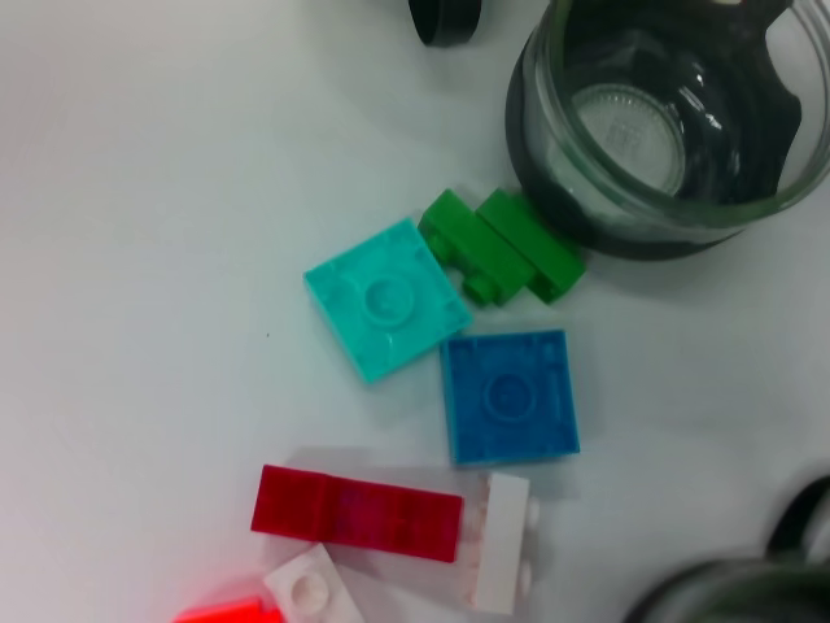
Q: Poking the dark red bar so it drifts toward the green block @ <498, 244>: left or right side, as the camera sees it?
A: Left.
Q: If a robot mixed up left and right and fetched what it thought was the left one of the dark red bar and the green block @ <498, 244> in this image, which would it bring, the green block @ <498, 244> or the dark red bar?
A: The green block.
